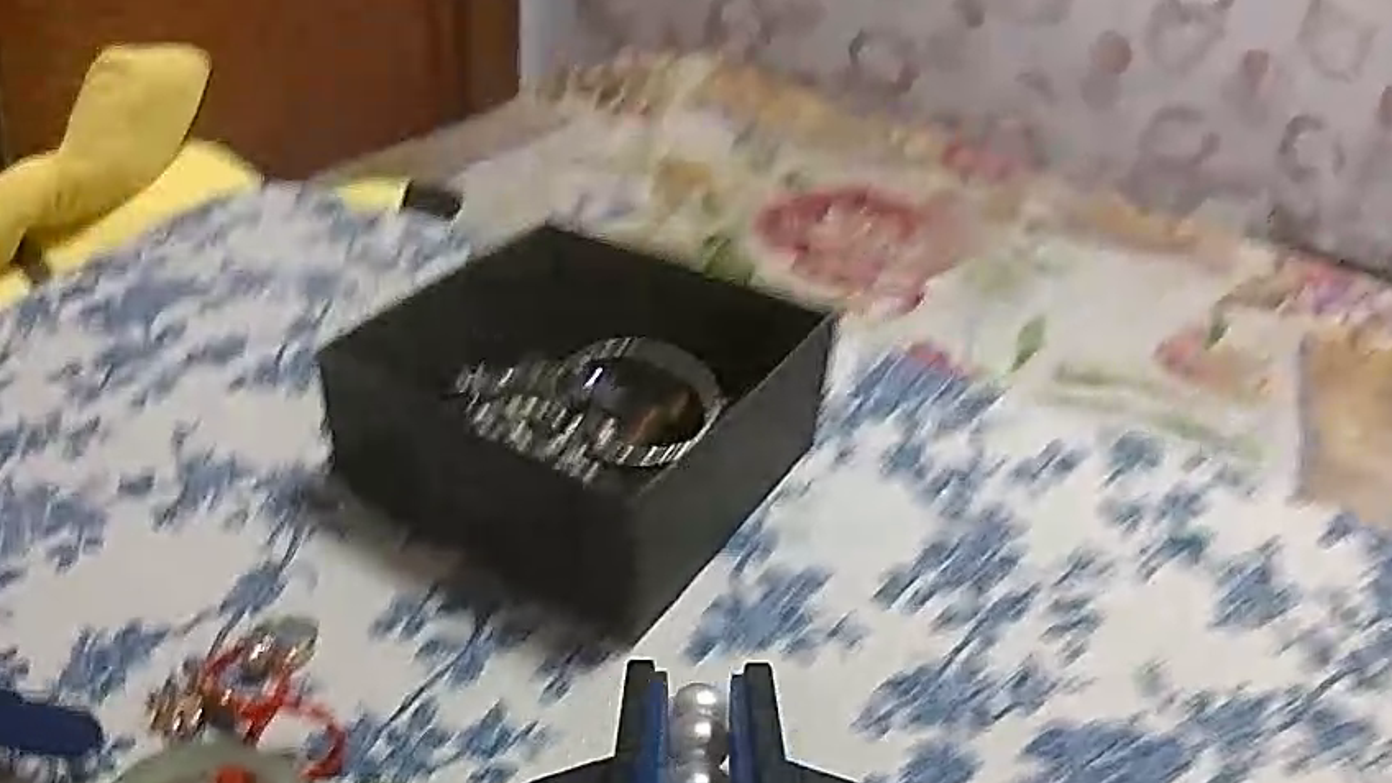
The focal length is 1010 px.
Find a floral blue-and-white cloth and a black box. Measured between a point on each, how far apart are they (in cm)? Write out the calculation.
Floral blue-and-white cloth: pixel (1154, 700), depth ≈ 28.4 cm
Black box: pixel (616, 544), depth ≈ 27.1 cm
Gap across the image ≈ 17.2 cm
Depth gap = 28.4 − 27.1 = 1.3 cm
Straight-line distance = √(gap across the image² + depth gap²) = √(17.2² + 1.3²) = 17.2 cm
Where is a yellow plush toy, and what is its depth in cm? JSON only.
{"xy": [132, 166], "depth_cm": 67.2}
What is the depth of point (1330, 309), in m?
1.116
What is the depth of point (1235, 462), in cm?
86.1
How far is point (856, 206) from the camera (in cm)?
125.0
